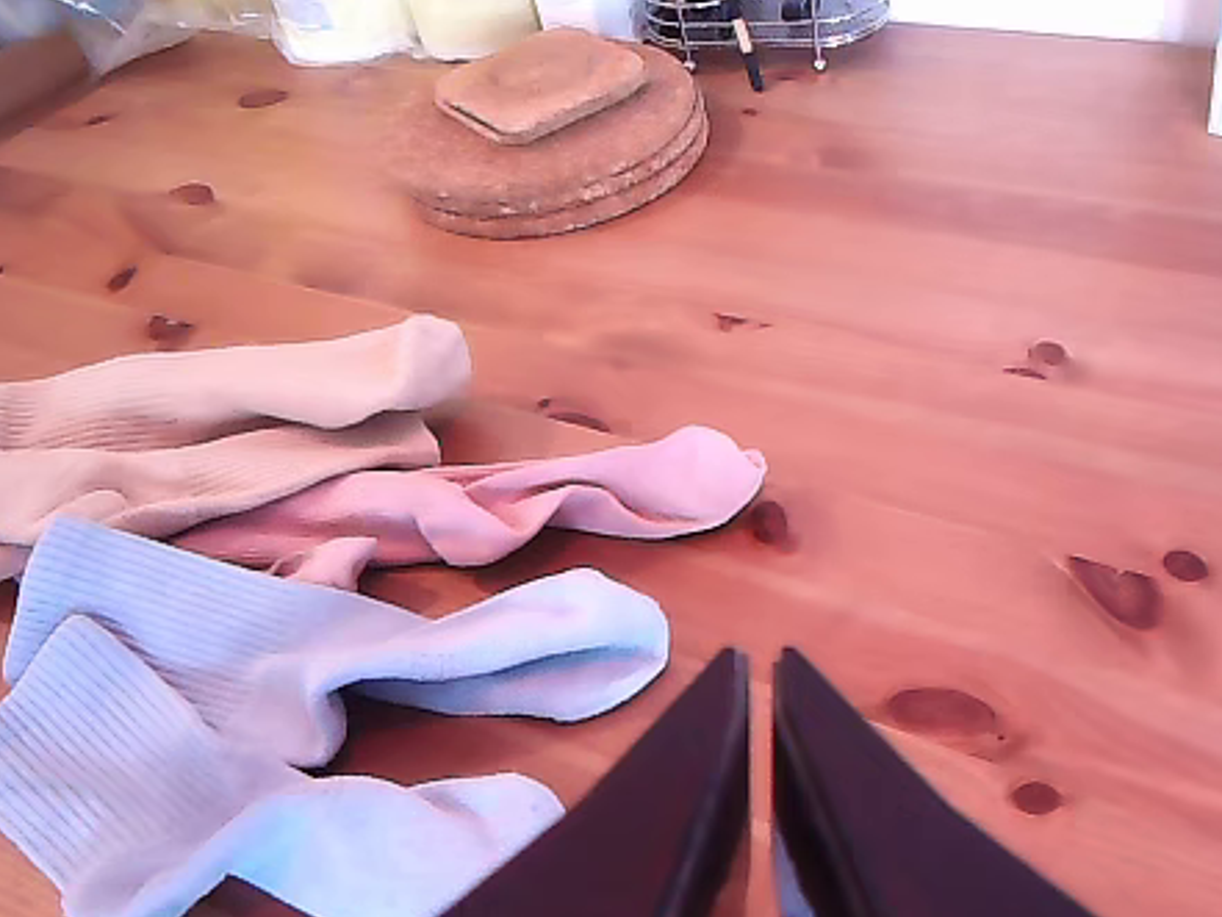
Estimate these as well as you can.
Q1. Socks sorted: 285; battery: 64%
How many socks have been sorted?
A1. 285 socks

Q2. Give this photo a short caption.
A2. Pastel socks in front of a gripper

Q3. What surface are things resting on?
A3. They are on a reddish-brown wooden surface with dark knots.

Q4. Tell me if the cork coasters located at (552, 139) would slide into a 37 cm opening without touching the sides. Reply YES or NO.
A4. YES

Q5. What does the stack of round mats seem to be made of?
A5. The round mats seem to be made of cork.

